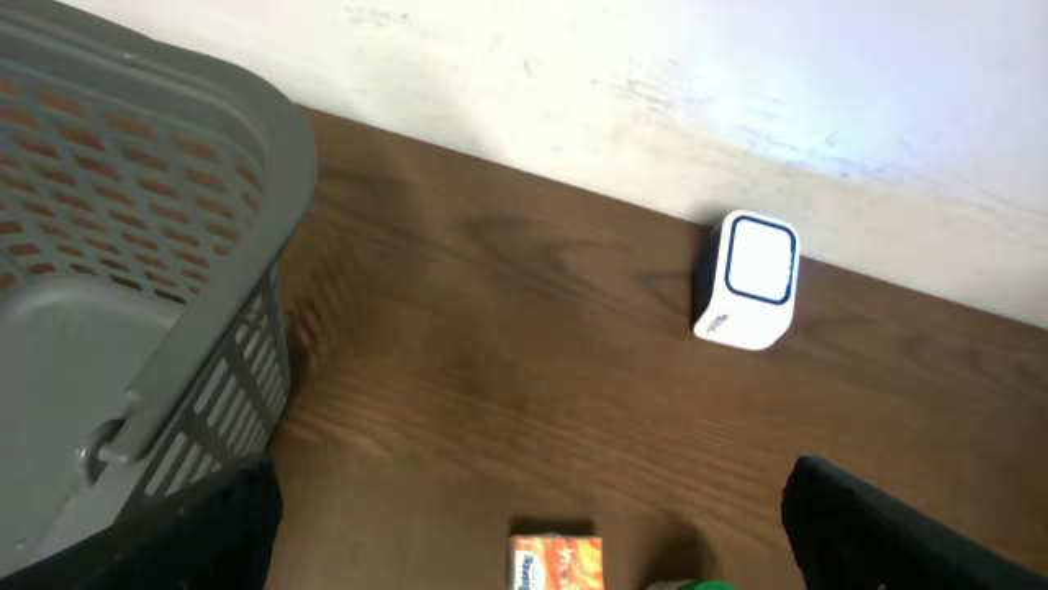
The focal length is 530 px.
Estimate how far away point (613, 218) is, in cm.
62.4
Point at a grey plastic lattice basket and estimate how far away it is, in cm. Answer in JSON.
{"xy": [158, 161], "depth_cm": 31.5}
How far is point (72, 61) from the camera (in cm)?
25.0
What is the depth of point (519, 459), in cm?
46.6
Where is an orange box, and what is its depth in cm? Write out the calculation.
Position in the image: (559, 562)
Opposite edges: (511, 562), (601, 562)
Span in pixels = 601 - 511 = 90 px
Real span ≈ 7.1 cm
Depth = focal length · real span / span in pixels = 530 · 7.1 / 90 = 41.8 cm
